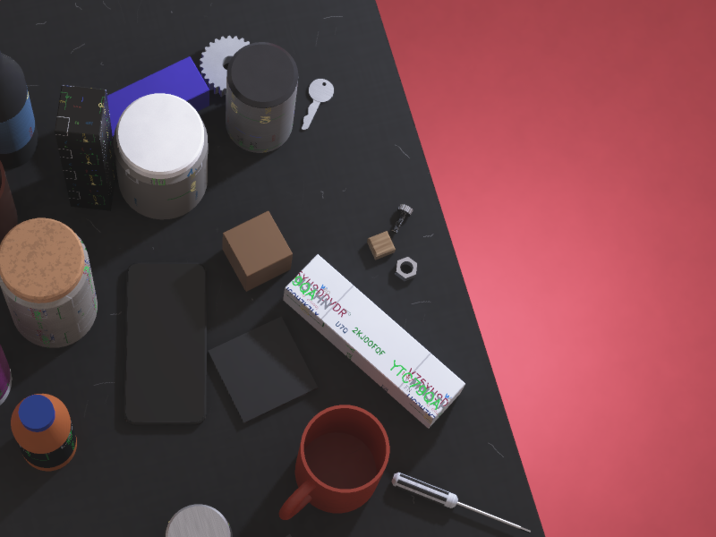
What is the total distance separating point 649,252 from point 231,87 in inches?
41.31

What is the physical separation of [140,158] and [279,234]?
6.05 inches

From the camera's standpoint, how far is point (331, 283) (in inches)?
65.97

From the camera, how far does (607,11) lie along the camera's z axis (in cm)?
264.9

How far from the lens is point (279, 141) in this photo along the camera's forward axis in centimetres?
173.8

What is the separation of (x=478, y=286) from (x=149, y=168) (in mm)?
966

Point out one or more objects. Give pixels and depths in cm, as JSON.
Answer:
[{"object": "cube", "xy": [257, 251], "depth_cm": 167.1}, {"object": "nut", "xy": [405, 262], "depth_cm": 172.4}]

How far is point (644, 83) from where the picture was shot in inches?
103.05

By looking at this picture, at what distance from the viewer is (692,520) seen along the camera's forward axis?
7.952 ft

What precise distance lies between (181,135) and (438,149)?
3.207 ft

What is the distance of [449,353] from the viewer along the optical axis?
5.598 ft

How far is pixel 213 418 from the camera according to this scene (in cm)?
166.8

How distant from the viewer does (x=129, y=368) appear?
166.8 centimetres

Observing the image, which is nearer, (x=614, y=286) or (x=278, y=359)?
(x=278, y=359)

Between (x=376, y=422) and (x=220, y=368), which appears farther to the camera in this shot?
(x=220, y=368)

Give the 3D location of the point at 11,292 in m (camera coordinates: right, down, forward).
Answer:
(-0.300, 0.021, 1.548)

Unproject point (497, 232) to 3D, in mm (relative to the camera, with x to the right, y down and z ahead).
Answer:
(197, -51, 2528)
